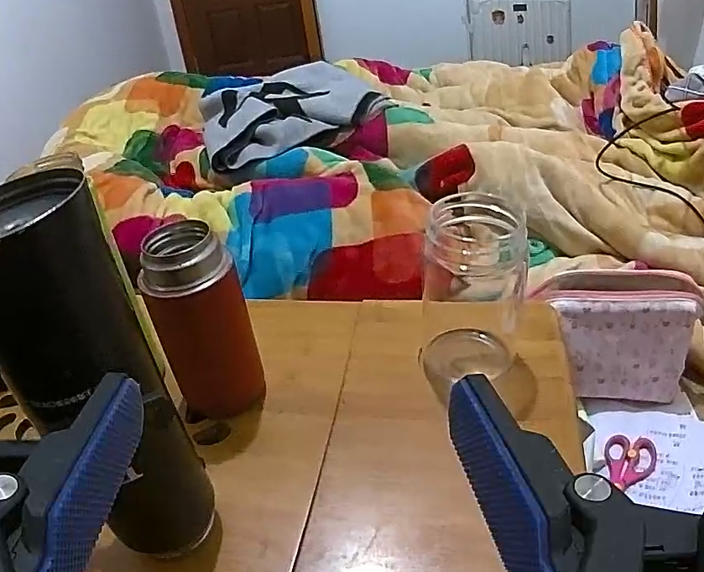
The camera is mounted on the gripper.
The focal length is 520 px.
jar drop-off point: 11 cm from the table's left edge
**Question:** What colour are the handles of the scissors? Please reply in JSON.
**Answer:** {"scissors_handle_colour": "pink"}

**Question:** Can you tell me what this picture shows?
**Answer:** A gripper reaches over a wooden table holding open bottles and a clear jar, with a bed covered in colourful blankets behind it.

**Question:** Next: the pink pouch at (631, 333) or the wooden table at (386, 501), which is closer to the camera?
**Answer:** The wooden table

**Question:** farther from camera: pixel (687, 251) or pixel (7, 506)?
**Answer:** Pixel (687, 251)

**Question:** which is nearer, the cup at (66, 350) or the red-brown flask at (201, 326)
**Answer:** The cup

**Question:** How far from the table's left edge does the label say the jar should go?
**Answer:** The label says it should go 11 cm from the table's left edge.

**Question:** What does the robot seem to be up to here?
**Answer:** It seems to be getting ready to pick up or move one of the containers on the table.

**Question:** how far away is the cup at (66, 350) from the red-brown flask at (201, 326)
**Answer:** 13.5 cm

